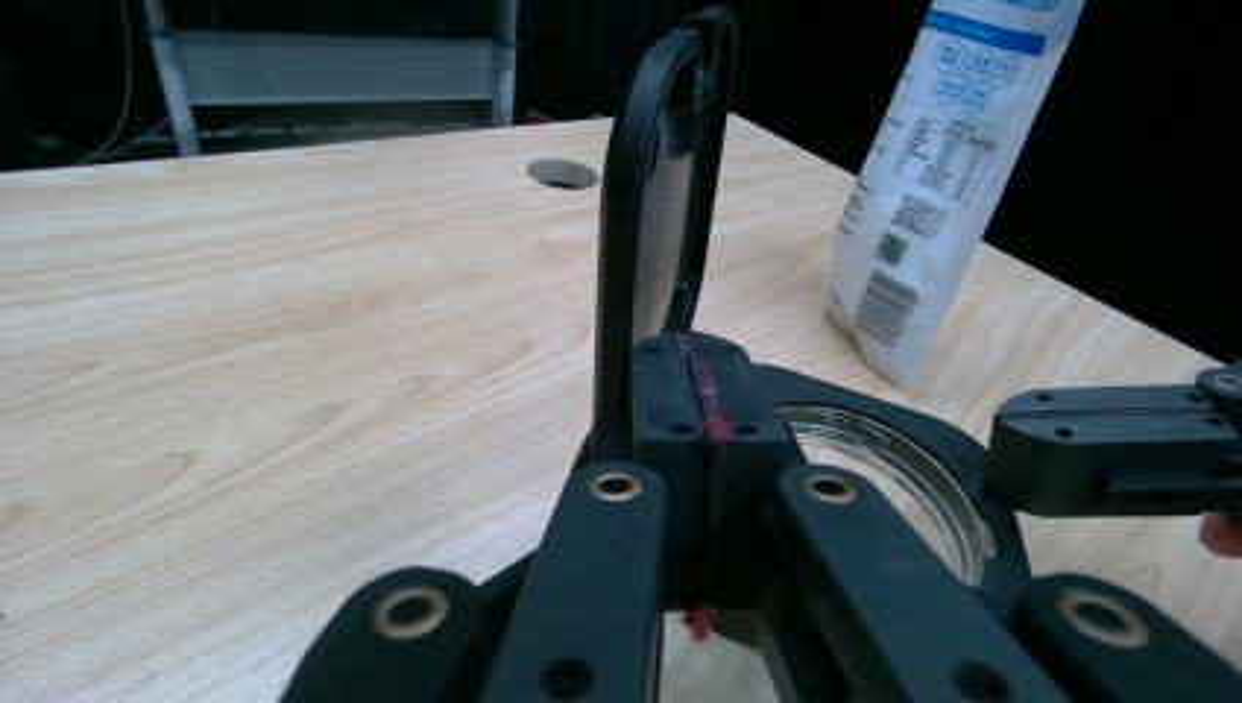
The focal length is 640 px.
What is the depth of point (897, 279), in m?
0.298
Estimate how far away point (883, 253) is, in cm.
30.3
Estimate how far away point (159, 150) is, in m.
1.452
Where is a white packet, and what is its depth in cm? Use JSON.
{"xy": [988, 48], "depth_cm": 25.6}
